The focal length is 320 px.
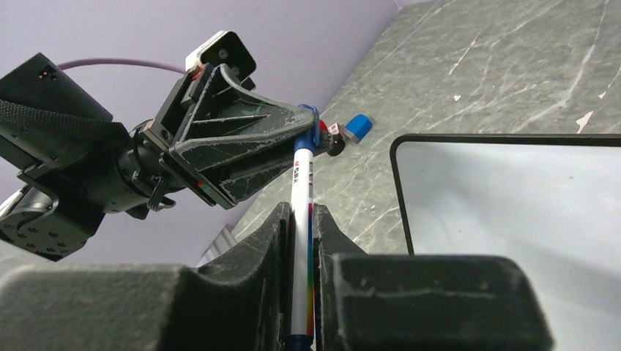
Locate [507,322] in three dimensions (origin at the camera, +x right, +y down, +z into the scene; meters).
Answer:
(0.019, 0.015, 0.031)

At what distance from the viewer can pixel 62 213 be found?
0.24 m

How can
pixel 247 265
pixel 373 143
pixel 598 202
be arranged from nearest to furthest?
pixel 247 265
pixel 598 202
pixel 373 143

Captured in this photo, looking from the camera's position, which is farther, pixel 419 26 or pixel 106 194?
pixel 419 26

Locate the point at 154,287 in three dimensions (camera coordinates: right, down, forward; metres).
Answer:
(-0.017, 0.012, 0.034)

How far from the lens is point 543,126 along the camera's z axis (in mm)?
389

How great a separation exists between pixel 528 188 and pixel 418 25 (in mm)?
622

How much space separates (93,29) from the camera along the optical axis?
0.52 metres

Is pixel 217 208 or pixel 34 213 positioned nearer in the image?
pixel 34 213

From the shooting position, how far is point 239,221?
733 millimetres

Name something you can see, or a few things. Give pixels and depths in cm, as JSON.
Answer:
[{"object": "white barrel", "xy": [302, 183], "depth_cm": 15.1}]

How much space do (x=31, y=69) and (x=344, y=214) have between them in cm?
42.0

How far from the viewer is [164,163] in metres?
0.19

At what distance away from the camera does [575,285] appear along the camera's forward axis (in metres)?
0.20

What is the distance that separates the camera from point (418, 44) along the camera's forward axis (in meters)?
0.66

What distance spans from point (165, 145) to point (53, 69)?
0.316 ft

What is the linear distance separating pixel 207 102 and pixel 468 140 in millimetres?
177

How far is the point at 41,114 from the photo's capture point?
0.20 metres
